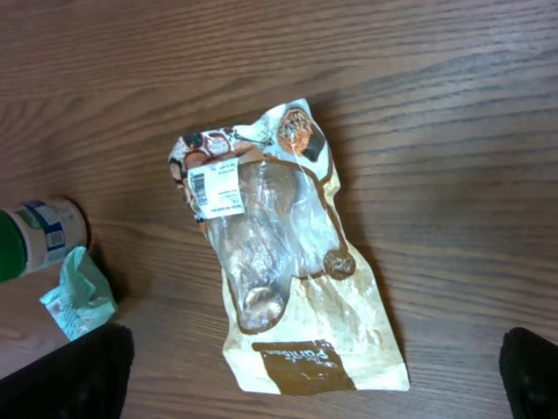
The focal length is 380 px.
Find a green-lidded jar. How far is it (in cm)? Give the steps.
Location: (18, 240)
Edges: (12, 210), (28, 272)
Size in the image = sqrt((28 - 12)**2 + (272 - 210)**2) = 64 px
True size ~ 5.7 cm
Distance = focal length * true size / size in the image = 380 * 5.7 / 64 = 33.8 cm
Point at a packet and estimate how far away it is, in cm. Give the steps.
Location: (309, 345)
Edges: (239, 126), (324, 390)
Size in the image = sqrt((324 - 239)**2 + (390 - 126)**2) = 277 px
True size ~ 21.4 cm
Distance = focal length * true size / size in the image = 380 * 21.4 / 277 = 29.4 cm
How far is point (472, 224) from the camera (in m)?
0.239
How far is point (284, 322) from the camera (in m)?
0.277
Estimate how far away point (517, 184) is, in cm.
22.4
